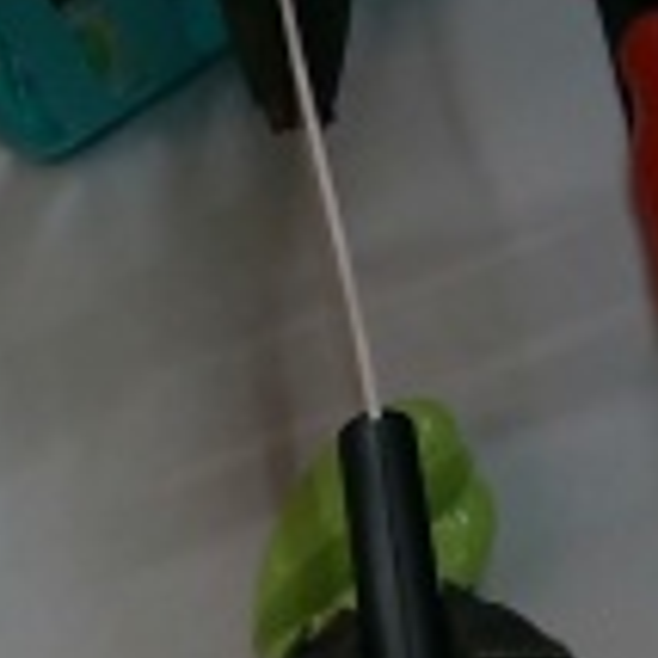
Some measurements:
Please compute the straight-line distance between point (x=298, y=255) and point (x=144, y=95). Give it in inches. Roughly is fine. 3
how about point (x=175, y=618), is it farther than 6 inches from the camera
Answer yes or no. yes
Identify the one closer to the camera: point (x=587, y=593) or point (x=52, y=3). point (x=587, y=593)
